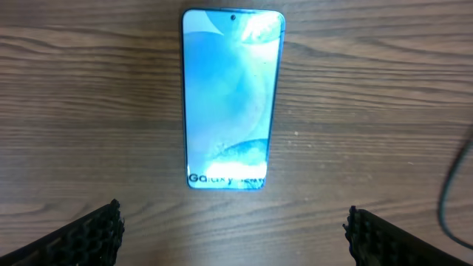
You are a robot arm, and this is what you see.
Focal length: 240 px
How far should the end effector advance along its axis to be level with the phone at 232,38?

120 mm.

